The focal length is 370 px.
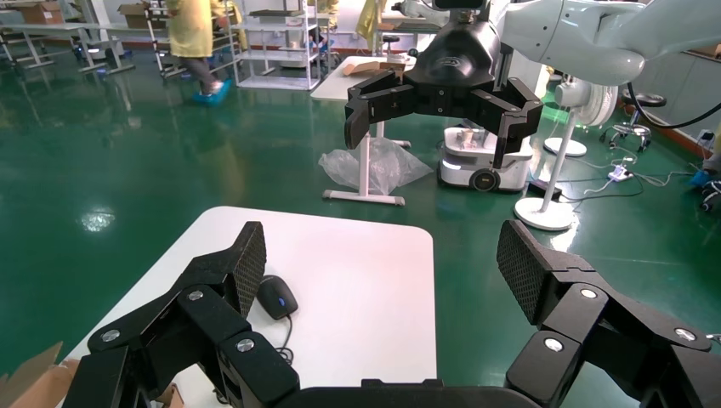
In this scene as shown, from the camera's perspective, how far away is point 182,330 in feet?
0.327

